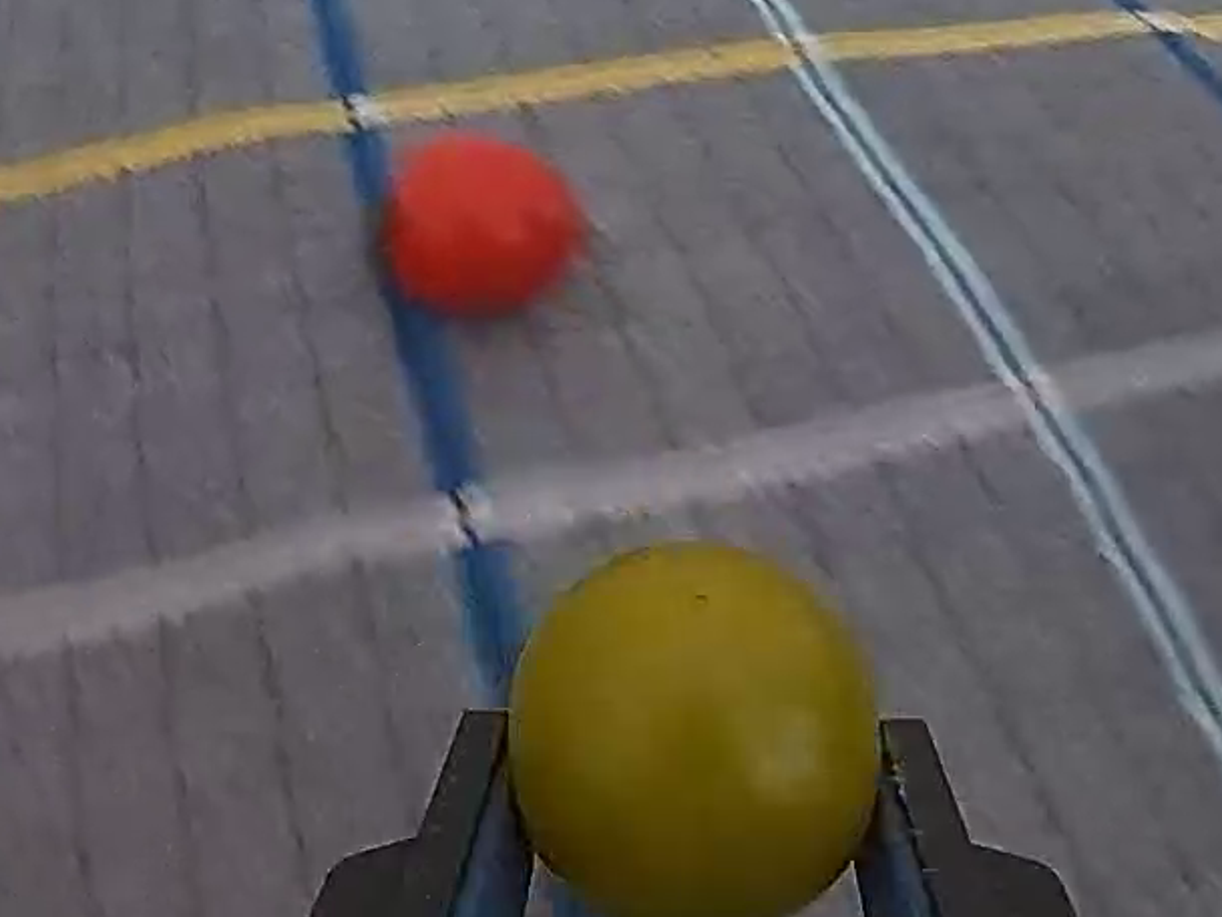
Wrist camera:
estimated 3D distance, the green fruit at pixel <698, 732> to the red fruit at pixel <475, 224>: 126 millimetres
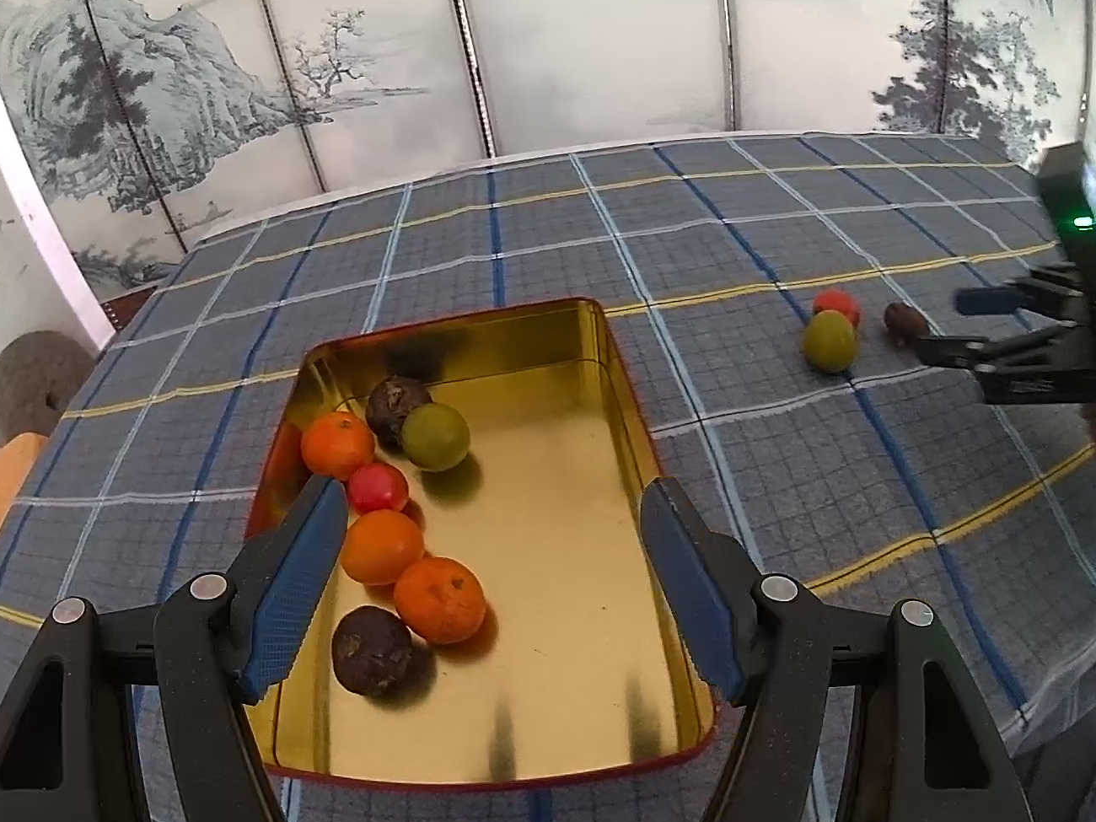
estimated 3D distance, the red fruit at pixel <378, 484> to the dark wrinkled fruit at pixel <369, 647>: 83 millimetres
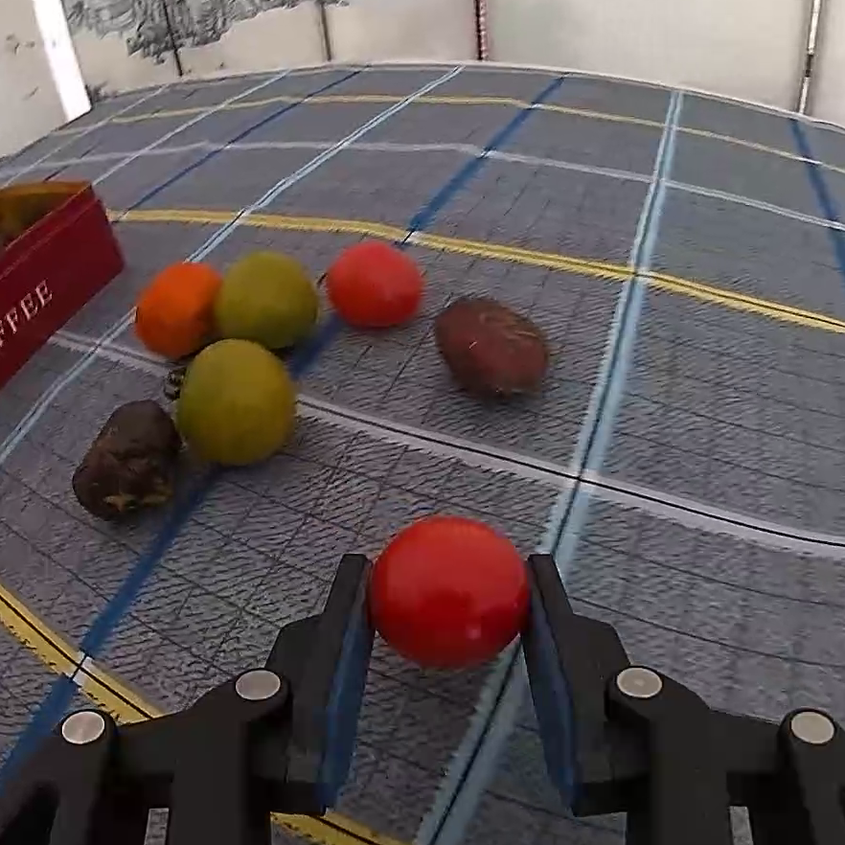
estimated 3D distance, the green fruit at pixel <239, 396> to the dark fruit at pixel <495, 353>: 74 millimetres
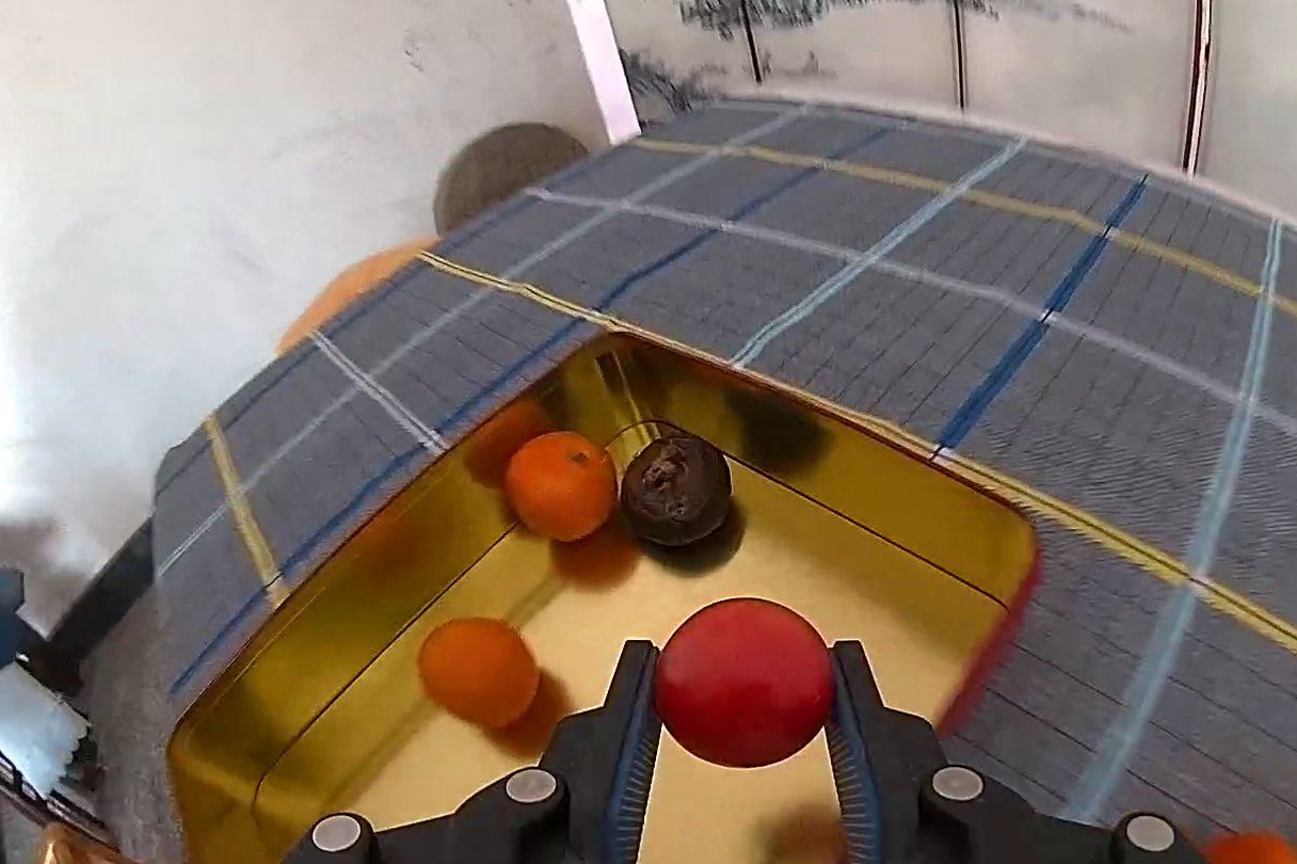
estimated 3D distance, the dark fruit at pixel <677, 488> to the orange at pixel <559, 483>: 40 millimetres
